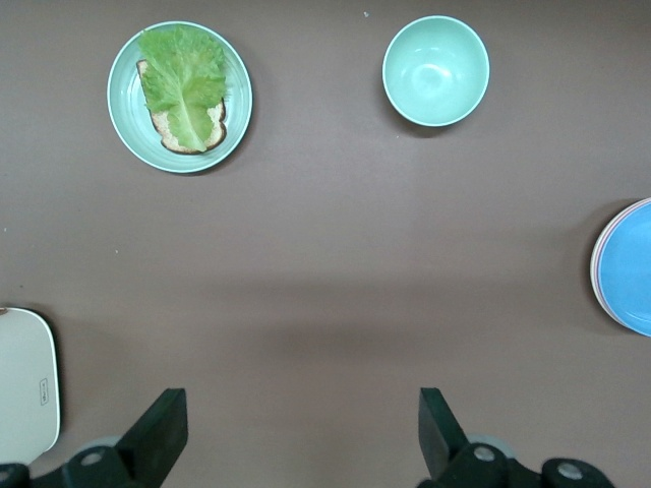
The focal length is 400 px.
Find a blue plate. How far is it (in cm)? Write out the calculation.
Position in the image: (625, 270)
Endpoints: (620, 211), (620, 323)
Size in the image = 323 - 211 = 112 px
Physical size ≈ 15.7 cm
Distance = focal length · physical size / size in the image = 400 · 15.7 / 112 = 56.1 cm
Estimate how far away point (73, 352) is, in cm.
60.9
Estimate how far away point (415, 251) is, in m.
0.573
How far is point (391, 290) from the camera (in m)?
0.580
